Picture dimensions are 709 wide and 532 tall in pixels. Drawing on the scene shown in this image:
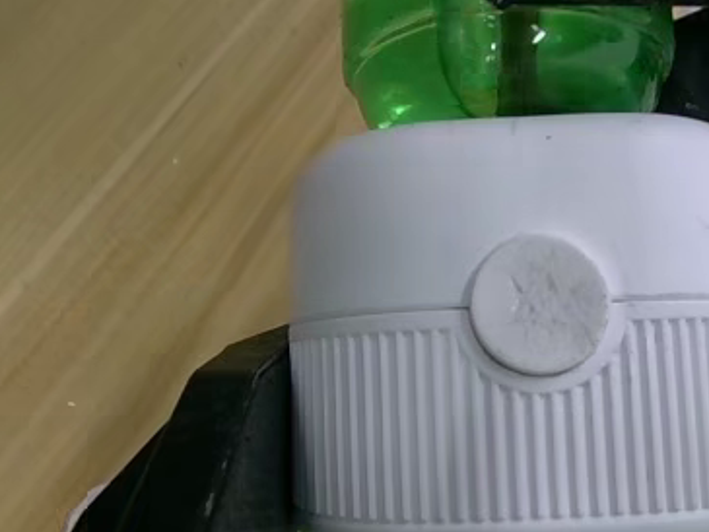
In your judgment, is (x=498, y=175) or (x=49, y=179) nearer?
(x=498, y=175)

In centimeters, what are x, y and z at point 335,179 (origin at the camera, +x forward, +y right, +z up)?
(8.3, -0.2, 0.9)

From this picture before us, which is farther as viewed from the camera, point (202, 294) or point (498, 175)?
point (202, 294)

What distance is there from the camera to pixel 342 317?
79 millimetres

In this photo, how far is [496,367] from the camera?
0.235 feet

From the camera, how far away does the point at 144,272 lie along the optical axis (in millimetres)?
276

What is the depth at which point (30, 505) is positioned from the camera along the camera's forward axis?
0.860 ft

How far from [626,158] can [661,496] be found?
3.3 cm

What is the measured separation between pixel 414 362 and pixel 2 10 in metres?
0.221

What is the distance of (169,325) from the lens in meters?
0.284

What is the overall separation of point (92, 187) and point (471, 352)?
217 millimetres

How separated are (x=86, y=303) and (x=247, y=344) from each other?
19.1 centimetres

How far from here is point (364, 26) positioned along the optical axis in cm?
10.2

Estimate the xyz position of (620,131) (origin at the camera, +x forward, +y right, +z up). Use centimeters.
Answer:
(7.4, 2.7, 1.4)

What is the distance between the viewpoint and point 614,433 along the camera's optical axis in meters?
0.069

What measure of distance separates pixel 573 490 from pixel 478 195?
0.097 ft

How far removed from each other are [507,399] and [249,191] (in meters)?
0.236

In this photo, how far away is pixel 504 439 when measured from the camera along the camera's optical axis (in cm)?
7.0

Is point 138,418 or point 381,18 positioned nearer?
point 381,18

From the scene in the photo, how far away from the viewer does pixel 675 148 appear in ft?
0.244

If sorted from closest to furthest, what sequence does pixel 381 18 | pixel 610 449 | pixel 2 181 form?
pixel 610 449 → pixel 381 18 → pixel 2 181

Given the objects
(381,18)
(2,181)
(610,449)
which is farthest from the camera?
(2,181)

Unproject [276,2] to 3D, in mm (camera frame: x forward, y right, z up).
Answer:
(296, -29, 101)
